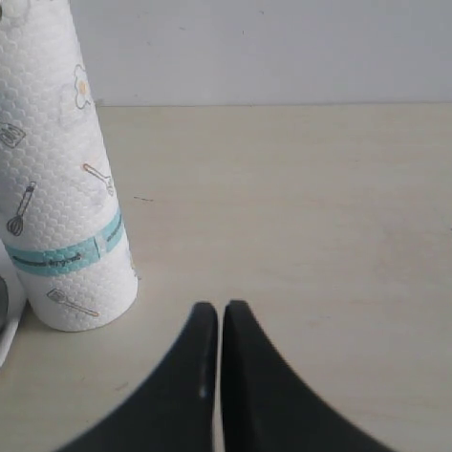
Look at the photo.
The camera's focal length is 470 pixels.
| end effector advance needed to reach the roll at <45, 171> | 15.9 cm |
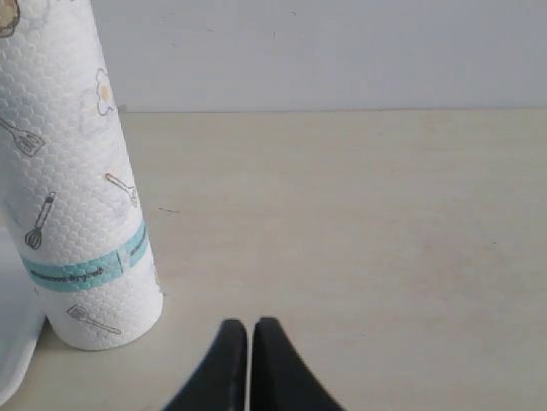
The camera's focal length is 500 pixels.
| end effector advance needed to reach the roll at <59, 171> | 15.6 cm |
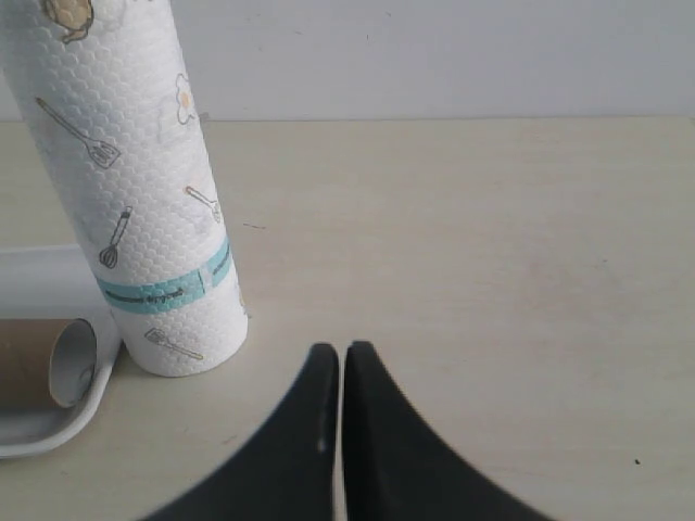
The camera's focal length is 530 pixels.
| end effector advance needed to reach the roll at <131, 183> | 15.5 cm |
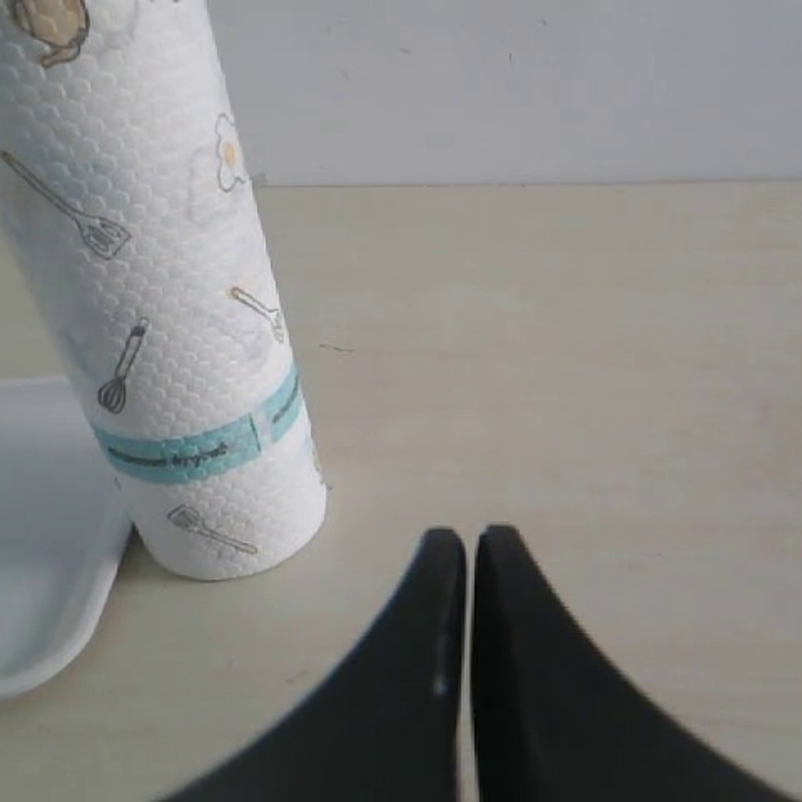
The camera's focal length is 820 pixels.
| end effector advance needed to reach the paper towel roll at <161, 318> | 15.9 cm |
